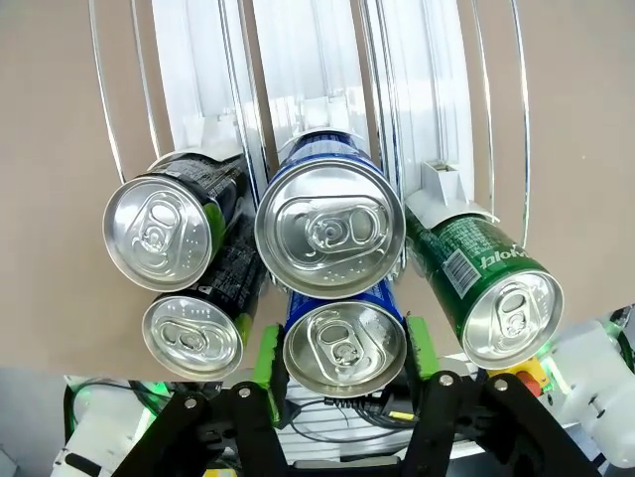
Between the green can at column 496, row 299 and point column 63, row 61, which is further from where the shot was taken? point column 63, row 61
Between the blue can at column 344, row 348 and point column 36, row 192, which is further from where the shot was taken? point column 36, row 192
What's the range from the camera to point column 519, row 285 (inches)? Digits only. 5.1
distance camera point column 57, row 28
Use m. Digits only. 0.204
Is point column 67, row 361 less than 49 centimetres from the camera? yes
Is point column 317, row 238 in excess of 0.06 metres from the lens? yes
